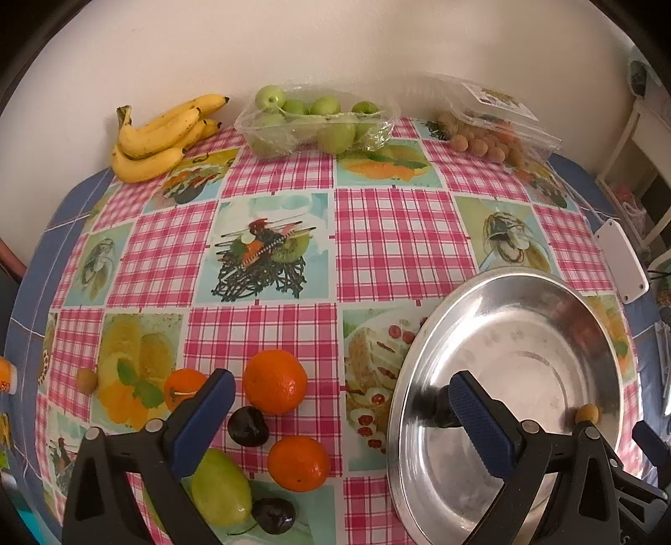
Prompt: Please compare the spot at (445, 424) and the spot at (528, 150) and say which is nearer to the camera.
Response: The spot at (445, 424)

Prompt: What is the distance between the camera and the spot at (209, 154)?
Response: 0.295 m

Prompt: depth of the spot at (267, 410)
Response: 0.136 m

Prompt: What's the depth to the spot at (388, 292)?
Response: 0.193 m

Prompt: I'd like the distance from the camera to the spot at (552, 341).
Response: 0.169 m

